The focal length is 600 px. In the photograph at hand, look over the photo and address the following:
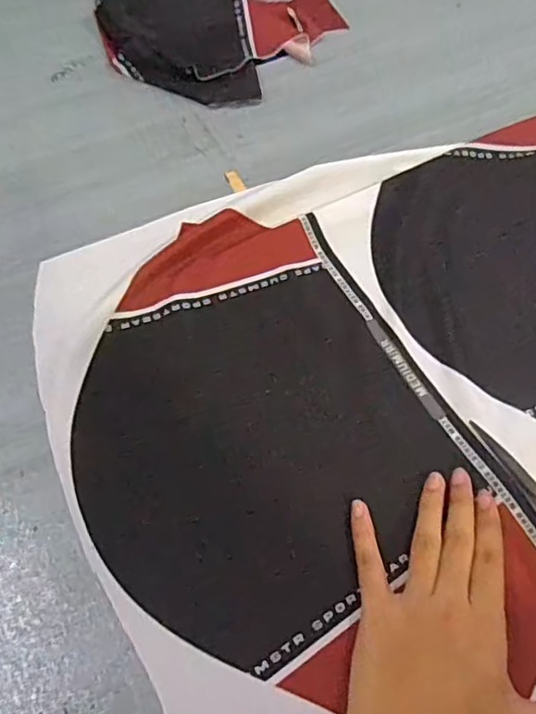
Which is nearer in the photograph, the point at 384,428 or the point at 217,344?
the point at 384,428

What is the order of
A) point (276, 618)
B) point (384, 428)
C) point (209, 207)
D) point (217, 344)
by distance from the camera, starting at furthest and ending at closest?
point (209, 207) > point (217, 344) > point (384, 428) > point (276, 618)

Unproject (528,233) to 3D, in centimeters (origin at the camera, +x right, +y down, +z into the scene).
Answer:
(20.6, -9.7, 46.2)

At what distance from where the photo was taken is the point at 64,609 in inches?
12.74

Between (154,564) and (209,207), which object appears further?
(209,207)

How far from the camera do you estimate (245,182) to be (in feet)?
1.677

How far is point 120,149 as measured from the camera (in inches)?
20.85

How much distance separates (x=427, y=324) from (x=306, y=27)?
1.240 feet

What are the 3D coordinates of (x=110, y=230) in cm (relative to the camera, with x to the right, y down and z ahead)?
(-12.2, -9.9, 48.4)

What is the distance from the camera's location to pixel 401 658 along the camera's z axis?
274mm

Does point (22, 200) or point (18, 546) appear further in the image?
point (22, 200)

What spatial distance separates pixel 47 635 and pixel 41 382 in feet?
0.519

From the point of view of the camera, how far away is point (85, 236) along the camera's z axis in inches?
18.80

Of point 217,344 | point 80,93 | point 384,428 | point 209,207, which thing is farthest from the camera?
point 80,93

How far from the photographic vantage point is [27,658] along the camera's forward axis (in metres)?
0.310

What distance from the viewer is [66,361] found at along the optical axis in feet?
1.333

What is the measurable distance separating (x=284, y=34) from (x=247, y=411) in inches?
16.29

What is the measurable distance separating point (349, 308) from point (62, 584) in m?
0.255

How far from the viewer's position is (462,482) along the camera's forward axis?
0.343m

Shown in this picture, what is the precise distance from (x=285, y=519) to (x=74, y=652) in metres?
0.131

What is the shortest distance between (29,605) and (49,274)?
0.763ft

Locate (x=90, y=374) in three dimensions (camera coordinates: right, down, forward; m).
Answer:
(-0.116, 0.012, 0.400)

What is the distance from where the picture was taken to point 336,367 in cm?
40.8
